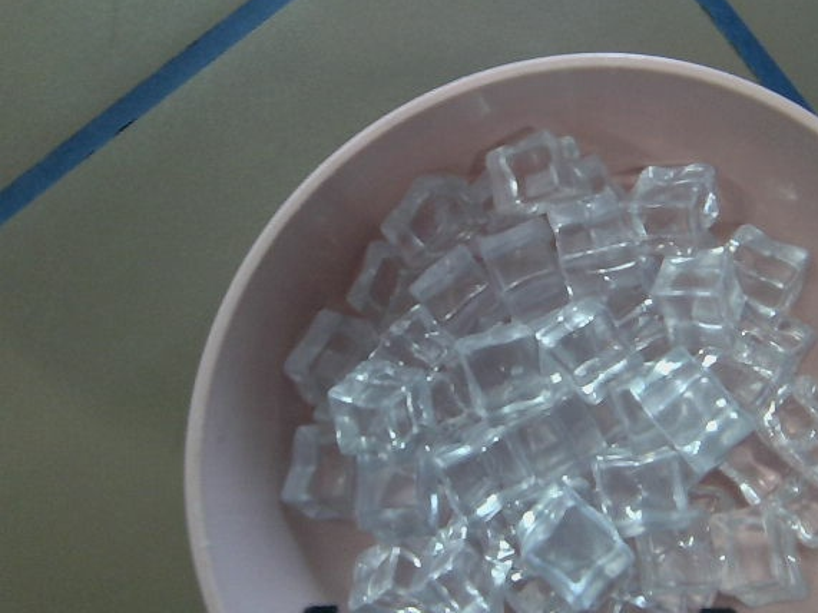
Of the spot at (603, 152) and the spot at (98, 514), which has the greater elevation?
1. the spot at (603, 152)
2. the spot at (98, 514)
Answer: 1
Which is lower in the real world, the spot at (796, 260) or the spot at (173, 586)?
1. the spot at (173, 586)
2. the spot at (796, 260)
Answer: 1
